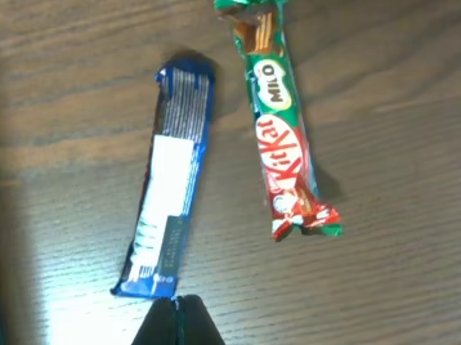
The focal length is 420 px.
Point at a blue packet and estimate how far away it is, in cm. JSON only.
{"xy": [184, 76], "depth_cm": 22.7}
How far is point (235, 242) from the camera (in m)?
0.25
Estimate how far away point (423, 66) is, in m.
0.24
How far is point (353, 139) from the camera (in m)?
0.24
